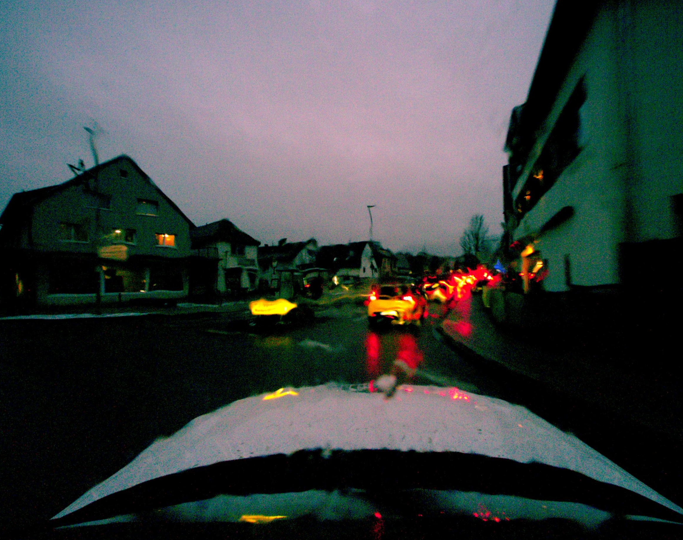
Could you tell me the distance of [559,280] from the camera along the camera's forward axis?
921 cm

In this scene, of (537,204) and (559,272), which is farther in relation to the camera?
(537,204)

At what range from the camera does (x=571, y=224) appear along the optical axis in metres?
7.81

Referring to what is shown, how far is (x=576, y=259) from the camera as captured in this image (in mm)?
7525

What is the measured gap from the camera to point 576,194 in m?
7.35

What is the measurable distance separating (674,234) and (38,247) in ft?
107

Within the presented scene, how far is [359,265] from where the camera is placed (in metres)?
58.1

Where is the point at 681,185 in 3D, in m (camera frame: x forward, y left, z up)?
(5.03, -6.49, 1.59)

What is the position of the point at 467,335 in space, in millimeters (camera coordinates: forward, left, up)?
(7051, -3246, -1662)

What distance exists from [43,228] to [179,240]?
8818 millimetres

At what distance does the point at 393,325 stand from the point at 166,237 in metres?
26.7

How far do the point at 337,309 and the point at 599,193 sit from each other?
11361 mm

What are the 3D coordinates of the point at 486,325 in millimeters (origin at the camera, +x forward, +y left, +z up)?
(8546, -4524, -1723)

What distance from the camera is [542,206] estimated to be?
36.4 ft

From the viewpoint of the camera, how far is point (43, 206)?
22326 mm

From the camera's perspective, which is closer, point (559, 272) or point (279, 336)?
point (279, 336)

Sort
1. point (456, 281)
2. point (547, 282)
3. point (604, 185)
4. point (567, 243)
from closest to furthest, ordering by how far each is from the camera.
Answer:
point (604, 185), point (567, 243), point (547, 282), point (456, 281)

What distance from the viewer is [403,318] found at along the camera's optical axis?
30.7 feet

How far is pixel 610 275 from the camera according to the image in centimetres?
562

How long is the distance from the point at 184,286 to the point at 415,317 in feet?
86.4

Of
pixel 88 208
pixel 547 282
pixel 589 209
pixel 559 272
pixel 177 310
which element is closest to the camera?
pixel 589 209

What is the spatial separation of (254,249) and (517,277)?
29106 mm

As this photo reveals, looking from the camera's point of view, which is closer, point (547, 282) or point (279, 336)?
point (279, 336)
